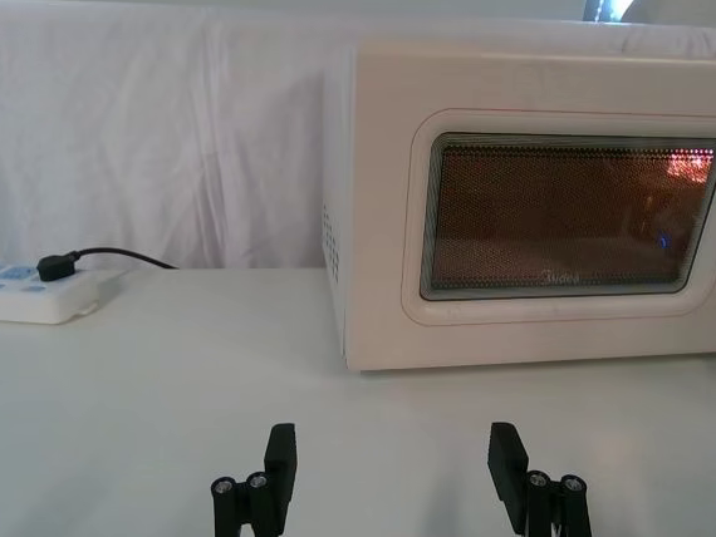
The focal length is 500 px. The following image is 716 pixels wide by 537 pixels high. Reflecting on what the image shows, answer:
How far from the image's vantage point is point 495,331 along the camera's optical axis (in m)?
0.39

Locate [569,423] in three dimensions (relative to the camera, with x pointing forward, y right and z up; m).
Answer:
(0.350, 0.150, -0.110)

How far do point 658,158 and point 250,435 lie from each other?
1.152ft

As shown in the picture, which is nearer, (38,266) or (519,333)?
(519,333)

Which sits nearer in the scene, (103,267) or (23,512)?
(23,512)

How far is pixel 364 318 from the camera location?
0.37m

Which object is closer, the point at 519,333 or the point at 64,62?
the point at 519,333

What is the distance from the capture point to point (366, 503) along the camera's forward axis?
0.28m

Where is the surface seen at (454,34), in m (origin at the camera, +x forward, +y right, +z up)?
(0.605, 0.118, 0.287)

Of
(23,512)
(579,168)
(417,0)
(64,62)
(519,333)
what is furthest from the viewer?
(417,0)

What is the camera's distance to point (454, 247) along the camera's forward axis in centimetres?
36.6

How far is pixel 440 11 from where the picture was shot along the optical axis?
2.736ft

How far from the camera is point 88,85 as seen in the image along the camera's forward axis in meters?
0.60

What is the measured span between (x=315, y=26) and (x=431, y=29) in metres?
0.14

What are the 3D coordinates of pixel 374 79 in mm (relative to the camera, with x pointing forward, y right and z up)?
(304, 10, 116)

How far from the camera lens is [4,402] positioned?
366mm

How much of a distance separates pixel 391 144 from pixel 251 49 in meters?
0.36

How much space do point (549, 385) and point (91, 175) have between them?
58.7cm

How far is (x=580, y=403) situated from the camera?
37.2cm

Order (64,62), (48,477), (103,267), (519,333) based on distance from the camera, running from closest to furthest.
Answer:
(48,477), (519,333), (64,62), (103,267)

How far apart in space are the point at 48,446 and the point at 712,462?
431 millimetres

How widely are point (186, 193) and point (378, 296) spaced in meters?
0.39

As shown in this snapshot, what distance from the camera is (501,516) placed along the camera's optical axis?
0.27 m
